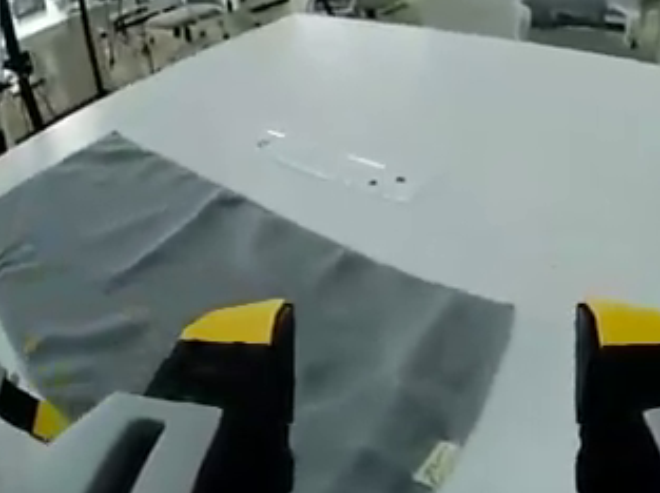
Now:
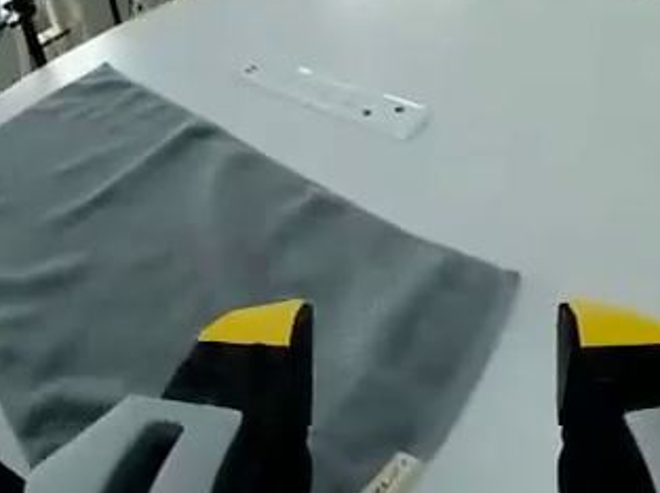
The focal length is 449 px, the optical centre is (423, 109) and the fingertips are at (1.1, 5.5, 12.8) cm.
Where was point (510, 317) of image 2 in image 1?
[509, 341]
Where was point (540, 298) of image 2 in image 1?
[533, 324]
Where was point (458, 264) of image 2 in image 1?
[465, 301]
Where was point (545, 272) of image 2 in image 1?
[533, 302]
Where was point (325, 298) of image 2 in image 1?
[365, 334]
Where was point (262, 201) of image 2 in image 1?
[300, 261]
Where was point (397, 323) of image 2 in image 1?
[423, 350]
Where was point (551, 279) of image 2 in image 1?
[538, 308]
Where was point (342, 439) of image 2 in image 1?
[394, 437]
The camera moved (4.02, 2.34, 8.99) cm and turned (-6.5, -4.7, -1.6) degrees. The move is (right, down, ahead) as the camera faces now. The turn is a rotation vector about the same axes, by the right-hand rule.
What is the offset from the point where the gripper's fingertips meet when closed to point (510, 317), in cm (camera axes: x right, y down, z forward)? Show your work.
In image 1: (509, 341)
Lens distortion: too large to triangulate
Estimated depth ≈ 25.6 cm
Right of the camera ≈ 5.4 cm
Down from the camera ≈ 13.1 cm
Offset = (right, down, depth) - fingertips = (5.4, 13.1, 25.6) - (1.1, 5.5, 12.8) = (4.3, 7.6, 12.8) cm
Between the fingers? no
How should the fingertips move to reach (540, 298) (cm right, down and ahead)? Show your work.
In image 1: (533, 324)
Lens distortion: too large to triangulate
Estimated depth ≈ 26.7 cm
Right of the camera ≈ 7.6 cm
Down from the camera ≈ 12.3 cm
Offset = (right, down, depth) - fingertips = (7.6, 12.3, 26.7) - (1.1, 5.5, 12.8) = (6.5, 6.8, 13.9) cm
Between the fingers? no
